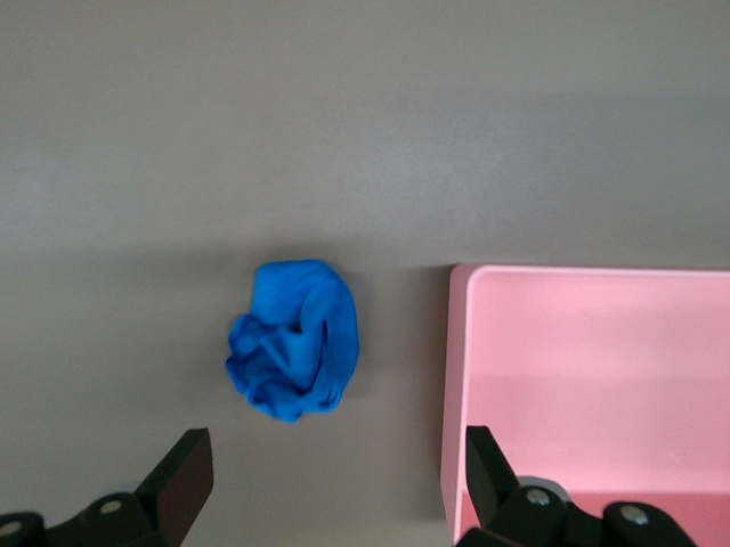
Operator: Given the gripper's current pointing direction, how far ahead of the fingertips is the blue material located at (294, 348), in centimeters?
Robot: Approximately 19.8 cm
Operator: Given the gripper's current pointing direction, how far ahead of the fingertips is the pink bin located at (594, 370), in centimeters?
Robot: Approximately 23.6 cm
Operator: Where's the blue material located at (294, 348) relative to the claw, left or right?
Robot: Left
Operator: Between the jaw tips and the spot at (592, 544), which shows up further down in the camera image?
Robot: The spot at (592, 544)
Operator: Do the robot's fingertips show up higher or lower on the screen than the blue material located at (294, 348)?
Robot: Lower
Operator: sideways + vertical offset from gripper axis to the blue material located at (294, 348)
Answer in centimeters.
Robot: Left by 4.7 cm, then down by 2.3 cm
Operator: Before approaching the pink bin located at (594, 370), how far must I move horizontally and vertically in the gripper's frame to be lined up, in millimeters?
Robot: Right by 224 mm, then down by 57 mm
